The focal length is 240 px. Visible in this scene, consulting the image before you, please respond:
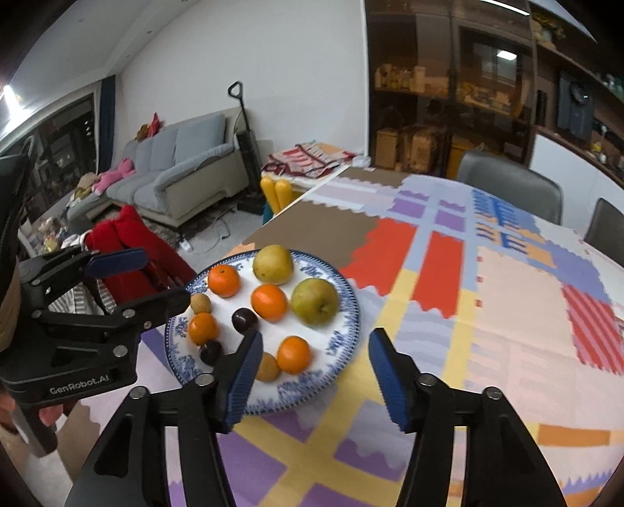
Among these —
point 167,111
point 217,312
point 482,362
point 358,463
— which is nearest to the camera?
point 358,463

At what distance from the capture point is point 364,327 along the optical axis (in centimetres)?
24.6

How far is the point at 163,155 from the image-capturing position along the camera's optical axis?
213.3 cm

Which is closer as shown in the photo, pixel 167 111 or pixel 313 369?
pixel 313 369

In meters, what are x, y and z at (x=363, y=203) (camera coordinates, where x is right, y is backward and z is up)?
(0.094, -0.456, 0.128)

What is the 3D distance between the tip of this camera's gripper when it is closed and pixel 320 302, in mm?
94

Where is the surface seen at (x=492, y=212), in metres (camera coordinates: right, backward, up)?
(0.405, -0.432, 0.130)

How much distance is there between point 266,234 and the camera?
382mm

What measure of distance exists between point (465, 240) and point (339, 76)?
146.1cm

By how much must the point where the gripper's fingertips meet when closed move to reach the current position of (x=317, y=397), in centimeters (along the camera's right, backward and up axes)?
(0.0, -6.3, -7.7)

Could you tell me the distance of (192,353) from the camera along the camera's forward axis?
214 millimetres

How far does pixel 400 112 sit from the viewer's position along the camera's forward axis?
40.50 inches

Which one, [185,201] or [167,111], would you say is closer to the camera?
[185,201]

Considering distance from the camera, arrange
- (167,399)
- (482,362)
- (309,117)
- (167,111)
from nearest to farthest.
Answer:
(167,399)
(482,362)
(309,117)
(167,111)

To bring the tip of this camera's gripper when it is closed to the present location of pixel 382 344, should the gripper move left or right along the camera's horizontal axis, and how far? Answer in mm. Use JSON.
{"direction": "right", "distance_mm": 28}

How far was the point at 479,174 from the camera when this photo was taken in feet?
1.667

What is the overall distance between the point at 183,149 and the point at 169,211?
92.6cm

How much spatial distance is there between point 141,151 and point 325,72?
275.0 centimetres

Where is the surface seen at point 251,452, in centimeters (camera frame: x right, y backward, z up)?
(-5.4, -15.3, -15.4)

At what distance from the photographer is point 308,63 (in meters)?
1.193

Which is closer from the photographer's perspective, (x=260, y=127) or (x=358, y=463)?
(x=358, y=463)

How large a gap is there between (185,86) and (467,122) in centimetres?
261.3

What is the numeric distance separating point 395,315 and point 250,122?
205.7cm

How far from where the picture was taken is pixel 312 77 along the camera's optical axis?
1.262 metres

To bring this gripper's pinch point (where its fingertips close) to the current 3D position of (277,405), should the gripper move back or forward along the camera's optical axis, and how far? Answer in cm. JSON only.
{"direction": "forward", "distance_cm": 4.5}

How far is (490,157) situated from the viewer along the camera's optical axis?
19.11 inches

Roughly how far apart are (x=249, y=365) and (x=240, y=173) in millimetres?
2165
